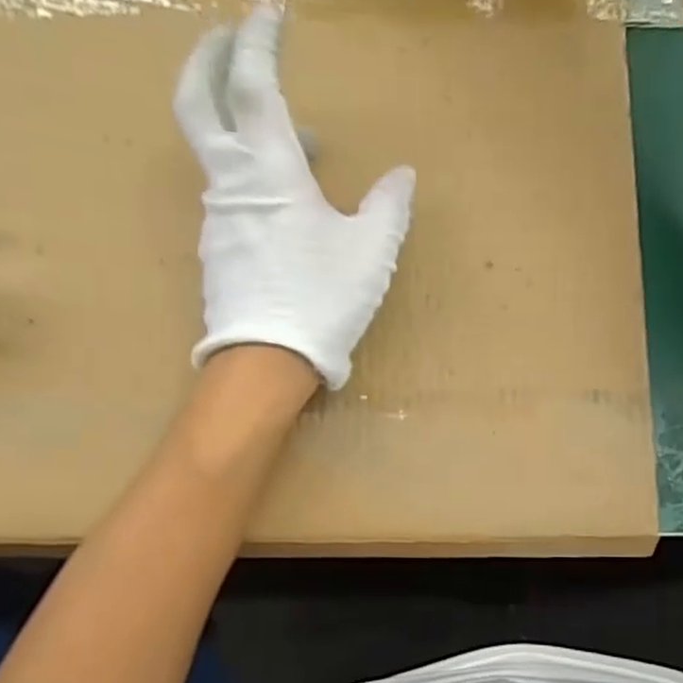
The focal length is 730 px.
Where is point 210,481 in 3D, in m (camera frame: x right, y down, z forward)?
(-0.054, 0.061, 0.320)

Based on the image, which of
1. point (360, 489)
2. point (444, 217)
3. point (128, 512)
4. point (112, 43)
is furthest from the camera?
point (112, 43)

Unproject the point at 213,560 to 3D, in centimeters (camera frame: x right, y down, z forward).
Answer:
(-5.7, 10.2, 34.2)

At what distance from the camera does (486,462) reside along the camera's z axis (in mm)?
366

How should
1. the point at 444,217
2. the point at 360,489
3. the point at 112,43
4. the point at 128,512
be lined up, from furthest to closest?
the point at 112,43, the point at 444,217, the point at 360,489, the point at 128,512

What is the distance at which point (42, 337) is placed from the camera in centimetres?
42.3

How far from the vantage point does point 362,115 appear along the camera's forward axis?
0.419 meters

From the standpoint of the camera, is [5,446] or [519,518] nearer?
[519,518]

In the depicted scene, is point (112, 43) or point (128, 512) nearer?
point (128, 512)

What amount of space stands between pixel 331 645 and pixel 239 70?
0.371 m

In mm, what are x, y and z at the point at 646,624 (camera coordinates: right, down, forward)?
(214, 199, 471)

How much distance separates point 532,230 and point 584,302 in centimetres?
5.0

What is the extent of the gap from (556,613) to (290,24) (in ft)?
1.362

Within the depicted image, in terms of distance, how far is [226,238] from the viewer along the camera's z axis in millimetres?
348

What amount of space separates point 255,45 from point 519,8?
0.192m

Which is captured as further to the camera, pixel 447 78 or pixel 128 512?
pixel 447 78

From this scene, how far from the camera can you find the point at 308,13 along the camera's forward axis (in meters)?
0.436

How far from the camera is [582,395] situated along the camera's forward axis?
0.366 metres

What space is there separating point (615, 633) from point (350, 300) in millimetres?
324

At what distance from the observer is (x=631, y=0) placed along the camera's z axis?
17.08 inches

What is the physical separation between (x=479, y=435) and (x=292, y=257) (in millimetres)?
132

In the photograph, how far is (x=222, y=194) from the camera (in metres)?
0.343

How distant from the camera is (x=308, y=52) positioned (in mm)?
426
